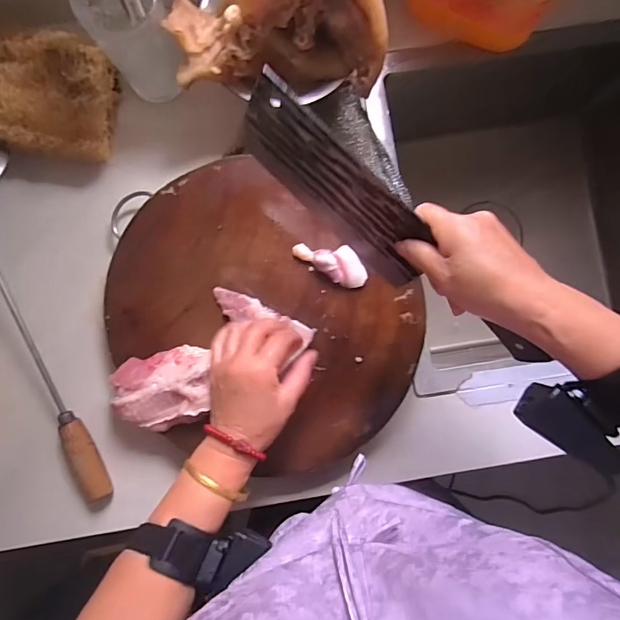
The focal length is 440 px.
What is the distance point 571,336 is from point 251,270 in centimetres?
30.4

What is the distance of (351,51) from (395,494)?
42.6cm

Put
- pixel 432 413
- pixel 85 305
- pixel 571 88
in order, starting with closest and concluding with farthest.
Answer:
pixel 85 305
pixel 432 413
pixel 571 88

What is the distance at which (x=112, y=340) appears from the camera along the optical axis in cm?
46.3

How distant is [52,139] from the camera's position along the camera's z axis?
0.478 m

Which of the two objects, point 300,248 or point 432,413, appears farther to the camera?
point 432,413

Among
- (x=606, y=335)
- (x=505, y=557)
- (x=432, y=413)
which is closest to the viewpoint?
(x=505, y=557)

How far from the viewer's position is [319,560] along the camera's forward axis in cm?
25.6

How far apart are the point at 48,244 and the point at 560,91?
0.749 meters

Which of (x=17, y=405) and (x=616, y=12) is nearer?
(x=17, y=405)

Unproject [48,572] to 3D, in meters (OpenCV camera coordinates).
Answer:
(-0.410, 0.412, 0.684)

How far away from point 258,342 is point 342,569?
196 millimetres

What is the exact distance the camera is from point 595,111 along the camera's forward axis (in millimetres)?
649

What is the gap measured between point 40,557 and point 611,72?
1.100 metres

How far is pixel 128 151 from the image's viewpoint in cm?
57.3

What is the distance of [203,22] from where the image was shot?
45.2cm

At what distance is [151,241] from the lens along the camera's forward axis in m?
0.471

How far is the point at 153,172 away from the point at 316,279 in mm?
289

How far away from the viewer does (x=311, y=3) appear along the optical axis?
1.368ft

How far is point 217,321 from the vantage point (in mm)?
464

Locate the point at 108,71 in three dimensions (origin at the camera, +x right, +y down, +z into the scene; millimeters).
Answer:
(-227, -269, 494)

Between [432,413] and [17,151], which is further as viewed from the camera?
[432,413]

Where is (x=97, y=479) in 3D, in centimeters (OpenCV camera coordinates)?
(-22.6, 18.1, 46.5)
